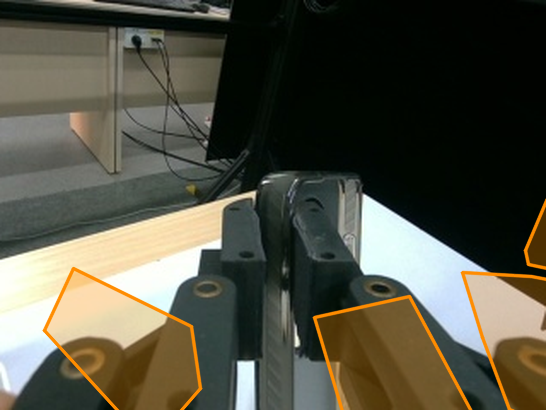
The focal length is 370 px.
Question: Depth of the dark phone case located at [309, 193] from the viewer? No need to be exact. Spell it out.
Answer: Four inches.

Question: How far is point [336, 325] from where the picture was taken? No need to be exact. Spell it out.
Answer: Three inches.

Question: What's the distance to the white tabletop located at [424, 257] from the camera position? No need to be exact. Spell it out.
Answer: Twenty-two inches.

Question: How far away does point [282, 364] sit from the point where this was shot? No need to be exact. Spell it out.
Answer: Four inches.

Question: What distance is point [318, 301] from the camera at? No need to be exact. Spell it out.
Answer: Three inches.

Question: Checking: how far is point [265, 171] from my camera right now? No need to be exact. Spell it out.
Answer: Sixty-three inches.

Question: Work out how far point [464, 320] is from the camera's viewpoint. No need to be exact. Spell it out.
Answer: Eighteen inches.

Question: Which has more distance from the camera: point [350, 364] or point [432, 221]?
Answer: Point [432, 221].

